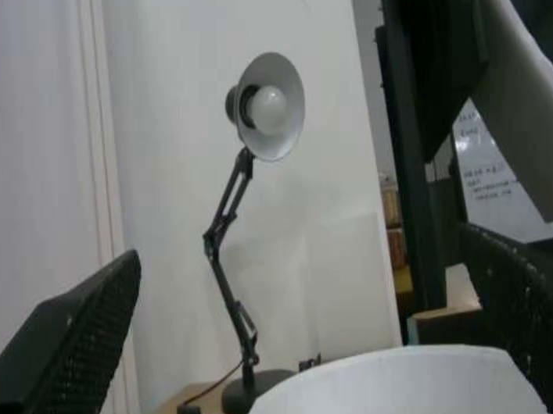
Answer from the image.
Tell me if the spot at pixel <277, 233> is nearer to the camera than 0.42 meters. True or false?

false

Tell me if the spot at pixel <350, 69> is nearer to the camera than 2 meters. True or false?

true

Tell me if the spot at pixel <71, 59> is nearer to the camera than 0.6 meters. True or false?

false

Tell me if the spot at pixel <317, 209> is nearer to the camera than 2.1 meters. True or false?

true

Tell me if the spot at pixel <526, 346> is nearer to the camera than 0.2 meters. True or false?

true

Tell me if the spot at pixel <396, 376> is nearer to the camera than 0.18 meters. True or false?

false

